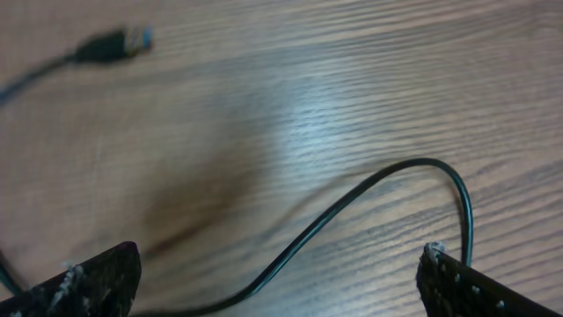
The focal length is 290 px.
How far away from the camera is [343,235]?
182 mm

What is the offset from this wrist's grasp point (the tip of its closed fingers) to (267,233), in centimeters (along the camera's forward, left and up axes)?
(8.4, 0.8, -1.3)

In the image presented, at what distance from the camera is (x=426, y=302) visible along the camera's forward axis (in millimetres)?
90

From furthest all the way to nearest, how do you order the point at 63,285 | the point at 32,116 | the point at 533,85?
the point at 533,85
the point at 32,116
the point at 63,285

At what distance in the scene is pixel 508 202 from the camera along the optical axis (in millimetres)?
190

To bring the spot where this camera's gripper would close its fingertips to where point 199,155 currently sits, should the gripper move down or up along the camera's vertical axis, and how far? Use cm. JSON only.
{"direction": "up", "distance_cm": 3.6}

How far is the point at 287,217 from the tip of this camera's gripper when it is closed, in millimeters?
85

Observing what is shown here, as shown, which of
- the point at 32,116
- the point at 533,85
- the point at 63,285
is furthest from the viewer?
the point at 533,85

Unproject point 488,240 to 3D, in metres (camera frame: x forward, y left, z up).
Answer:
(0.189, -0.138, -0.055)

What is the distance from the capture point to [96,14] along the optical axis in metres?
0.170

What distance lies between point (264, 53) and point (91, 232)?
0.152 meters

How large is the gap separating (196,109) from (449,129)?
16.3 cm

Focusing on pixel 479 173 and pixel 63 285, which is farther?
pixel 479 173

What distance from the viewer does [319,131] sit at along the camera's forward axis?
0.592 ft

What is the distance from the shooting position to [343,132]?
0.181 metres

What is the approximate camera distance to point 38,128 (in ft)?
0.554

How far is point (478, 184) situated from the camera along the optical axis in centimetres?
18.8

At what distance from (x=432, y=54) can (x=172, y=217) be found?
0.195 m

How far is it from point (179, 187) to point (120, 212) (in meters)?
0.039

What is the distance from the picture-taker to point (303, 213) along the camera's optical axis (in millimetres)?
180

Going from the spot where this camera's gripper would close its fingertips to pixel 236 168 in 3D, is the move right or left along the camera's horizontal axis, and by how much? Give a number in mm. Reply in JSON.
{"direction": "left", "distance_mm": 28}

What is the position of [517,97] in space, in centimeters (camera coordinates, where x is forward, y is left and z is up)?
(18.9, -15.7, 4.1)

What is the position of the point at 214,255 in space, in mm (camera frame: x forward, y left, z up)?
(177, 42, -60)

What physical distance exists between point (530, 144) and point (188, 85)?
0.228 metres

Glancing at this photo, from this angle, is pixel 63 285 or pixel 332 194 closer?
pixel 63 285

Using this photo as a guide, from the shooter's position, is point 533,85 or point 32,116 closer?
point 32,116

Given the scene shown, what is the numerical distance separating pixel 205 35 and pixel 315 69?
7.1 cm
